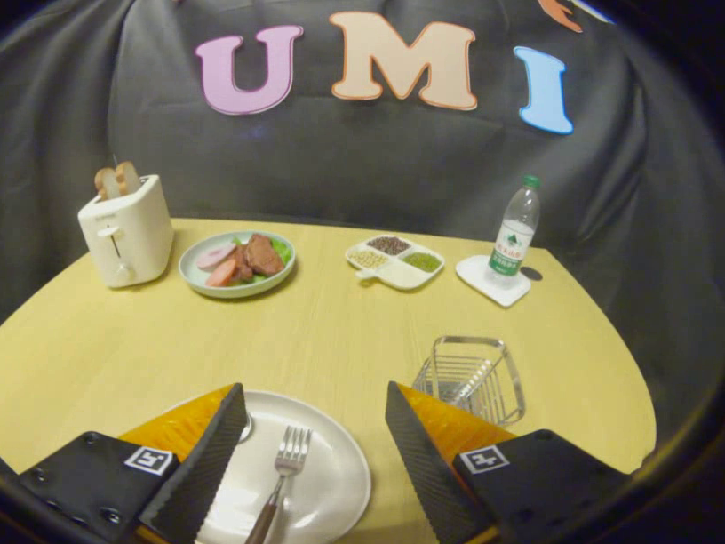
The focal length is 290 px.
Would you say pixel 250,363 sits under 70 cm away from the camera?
yes

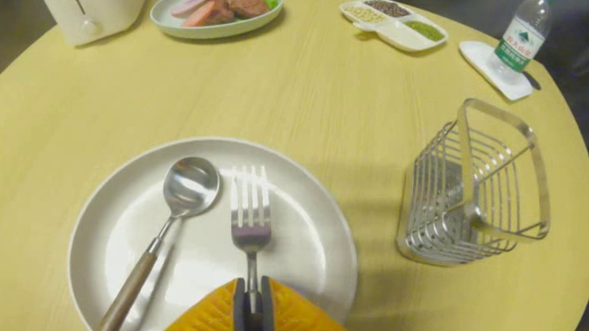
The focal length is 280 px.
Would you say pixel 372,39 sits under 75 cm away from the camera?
yes

